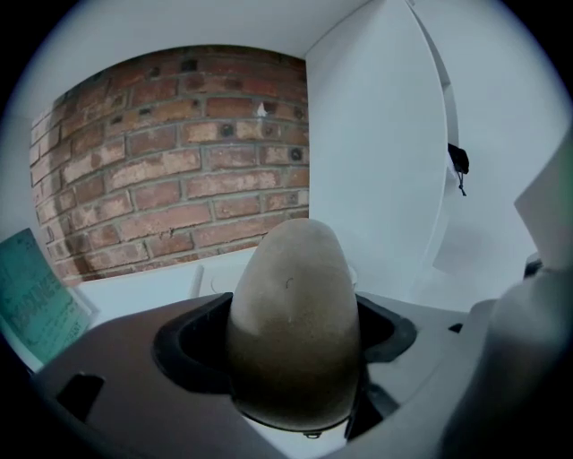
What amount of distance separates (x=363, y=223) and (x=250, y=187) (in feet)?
0.831

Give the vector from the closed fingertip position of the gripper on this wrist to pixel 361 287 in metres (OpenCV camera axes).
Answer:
(0.114, 0.046, 0.089)

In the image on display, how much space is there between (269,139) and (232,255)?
0.915 ft

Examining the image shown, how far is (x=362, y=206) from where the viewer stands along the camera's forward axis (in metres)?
0.177

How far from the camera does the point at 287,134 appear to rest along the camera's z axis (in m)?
0.305

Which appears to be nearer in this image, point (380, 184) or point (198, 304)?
point (198, 304)

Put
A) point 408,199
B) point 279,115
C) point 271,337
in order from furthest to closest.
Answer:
point 279,115 > point 408,199 > point 271,337

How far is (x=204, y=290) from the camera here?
0.169m

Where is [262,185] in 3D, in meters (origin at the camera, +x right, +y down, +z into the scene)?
(-0.062, -0.105, 0.320)

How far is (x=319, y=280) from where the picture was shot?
0.222ft

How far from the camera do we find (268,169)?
31.4 cm

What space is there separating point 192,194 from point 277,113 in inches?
11.02

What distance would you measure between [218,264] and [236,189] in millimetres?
169

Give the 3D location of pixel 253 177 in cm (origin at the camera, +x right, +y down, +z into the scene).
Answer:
(-8.1, -12.1, 30.4)

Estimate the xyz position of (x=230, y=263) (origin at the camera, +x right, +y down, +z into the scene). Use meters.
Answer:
(-0.105, 0.064, 0.232)

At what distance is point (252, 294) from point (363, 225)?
17.6 cm

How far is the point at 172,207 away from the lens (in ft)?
0.784

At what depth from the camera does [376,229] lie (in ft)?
0.531

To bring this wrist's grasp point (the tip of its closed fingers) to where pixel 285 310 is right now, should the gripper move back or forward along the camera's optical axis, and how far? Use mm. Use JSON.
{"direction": "back", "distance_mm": 54}

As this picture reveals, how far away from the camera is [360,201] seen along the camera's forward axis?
7.01 inches

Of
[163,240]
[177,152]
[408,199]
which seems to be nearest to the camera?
[408,199]

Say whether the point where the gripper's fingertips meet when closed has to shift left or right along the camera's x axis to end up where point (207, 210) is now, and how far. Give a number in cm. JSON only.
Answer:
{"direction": "left", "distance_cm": 19.0}

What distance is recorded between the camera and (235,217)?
312 millimetres

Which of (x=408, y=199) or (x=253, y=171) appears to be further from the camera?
(x=253, y=171)

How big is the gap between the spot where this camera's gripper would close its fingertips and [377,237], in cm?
13.0

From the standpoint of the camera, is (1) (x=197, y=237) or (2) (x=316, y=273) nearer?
(2) (x=316, y=273)
